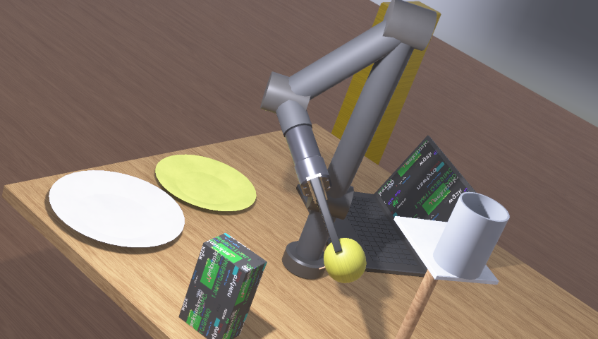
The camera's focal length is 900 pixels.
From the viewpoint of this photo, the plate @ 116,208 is 1.78 m away.
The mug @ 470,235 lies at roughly 1.31 m from the camera.
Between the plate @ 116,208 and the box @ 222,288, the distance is 0.40 m.
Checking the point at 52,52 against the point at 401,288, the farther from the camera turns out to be the point at 52,52.
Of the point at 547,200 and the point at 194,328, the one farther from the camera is the point at 547,200.
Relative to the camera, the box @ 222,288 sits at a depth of 1.48 m.
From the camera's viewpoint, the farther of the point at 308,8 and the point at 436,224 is the point at 308,8.
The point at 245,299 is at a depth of 1.50 m.
